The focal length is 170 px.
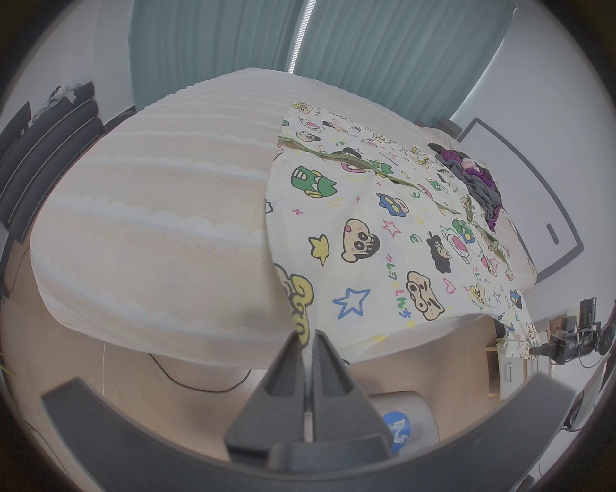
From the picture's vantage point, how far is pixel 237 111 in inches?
9.89

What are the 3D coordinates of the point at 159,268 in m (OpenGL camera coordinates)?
(-0.101, -0.016, -0.092)

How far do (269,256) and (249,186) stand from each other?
0.078 m

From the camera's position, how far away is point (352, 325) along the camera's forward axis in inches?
3.81

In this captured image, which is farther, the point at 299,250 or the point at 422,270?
the point at 422,270

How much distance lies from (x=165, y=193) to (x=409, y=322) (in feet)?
0.778

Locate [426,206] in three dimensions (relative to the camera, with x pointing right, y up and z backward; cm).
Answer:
(17.7, 5.8, -21.0)

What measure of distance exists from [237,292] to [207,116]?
1.027ft

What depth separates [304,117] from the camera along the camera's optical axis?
285mm

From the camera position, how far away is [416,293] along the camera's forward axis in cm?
12.5

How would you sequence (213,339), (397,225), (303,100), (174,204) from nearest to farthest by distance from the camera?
(213,339), (174,204), (397,225), (303,100)

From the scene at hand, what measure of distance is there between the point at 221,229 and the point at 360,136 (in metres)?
0.330

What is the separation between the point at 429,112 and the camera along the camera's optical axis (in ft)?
3.935

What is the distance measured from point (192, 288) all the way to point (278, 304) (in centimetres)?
5.9

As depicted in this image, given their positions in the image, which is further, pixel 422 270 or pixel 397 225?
pixel 397 225

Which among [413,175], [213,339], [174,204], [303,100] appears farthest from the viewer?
[303,100]

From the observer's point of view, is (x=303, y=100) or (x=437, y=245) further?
(x=303, y=100)

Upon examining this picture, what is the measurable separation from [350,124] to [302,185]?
1.013ft

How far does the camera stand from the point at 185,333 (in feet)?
0.287

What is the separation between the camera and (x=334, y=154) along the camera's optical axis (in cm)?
19.9

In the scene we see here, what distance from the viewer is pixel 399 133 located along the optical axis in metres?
0.521

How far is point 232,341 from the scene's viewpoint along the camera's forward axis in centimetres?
9.7

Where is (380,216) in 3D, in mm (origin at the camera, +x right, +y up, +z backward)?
(76, 30, -164)
